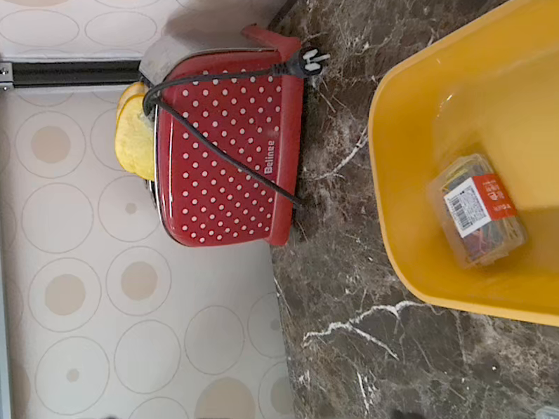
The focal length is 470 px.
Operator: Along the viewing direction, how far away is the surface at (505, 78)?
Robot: 33.5 centimeters
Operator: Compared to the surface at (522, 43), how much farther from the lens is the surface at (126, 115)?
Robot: 27.9 centimeters
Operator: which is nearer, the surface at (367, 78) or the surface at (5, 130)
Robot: The surface at (367, 78)
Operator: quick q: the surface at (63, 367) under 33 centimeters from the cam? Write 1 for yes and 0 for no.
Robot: 0
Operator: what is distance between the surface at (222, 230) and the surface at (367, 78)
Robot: 27.1 centimeters
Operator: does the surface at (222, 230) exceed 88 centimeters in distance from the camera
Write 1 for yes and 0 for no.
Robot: 0
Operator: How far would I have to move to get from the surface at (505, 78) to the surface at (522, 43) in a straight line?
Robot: 3.8 centimeters
